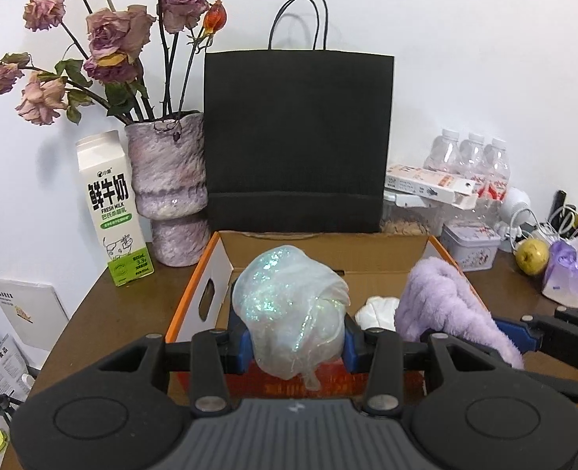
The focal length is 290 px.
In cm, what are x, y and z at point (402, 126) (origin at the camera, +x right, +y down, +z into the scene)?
(19.8, -19.2, 46.6)

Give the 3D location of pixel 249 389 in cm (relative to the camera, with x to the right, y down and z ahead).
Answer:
(-3.7, 13.9, 23.9)

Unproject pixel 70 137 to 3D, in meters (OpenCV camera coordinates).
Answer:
(-0.446, -0.203, 0.453)

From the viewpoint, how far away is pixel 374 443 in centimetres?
4.5

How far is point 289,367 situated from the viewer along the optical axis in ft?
0.35

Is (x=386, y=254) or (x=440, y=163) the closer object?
(x=386, y=254)

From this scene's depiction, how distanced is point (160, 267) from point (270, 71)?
34.7cm

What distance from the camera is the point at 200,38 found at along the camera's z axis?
0.22 meters

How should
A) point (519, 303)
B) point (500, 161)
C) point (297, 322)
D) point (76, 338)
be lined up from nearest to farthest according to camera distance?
point (297, 322) < point (76, 338) < point (519, 303) < point (500, 161)

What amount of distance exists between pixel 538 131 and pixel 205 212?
0.71 metres

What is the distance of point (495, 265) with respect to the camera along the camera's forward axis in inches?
17.88

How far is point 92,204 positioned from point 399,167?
18.97 inches

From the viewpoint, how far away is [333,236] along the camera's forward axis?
41.8 centimetres

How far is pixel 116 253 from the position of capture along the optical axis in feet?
1.28

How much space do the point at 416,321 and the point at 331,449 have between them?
12.6cm

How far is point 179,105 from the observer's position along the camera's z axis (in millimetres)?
439

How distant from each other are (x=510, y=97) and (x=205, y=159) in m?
0.59

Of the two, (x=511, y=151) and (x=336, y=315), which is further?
(x=511, y=151)

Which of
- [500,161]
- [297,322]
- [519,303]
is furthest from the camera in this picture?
[500,161]

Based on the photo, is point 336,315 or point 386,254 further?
point 386,254

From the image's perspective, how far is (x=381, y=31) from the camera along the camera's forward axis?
1.271 ft

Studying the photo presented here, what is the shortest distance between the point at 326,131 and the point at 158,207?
0.840 ft

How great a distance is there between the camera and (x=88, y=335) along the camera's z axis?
12.31 inches
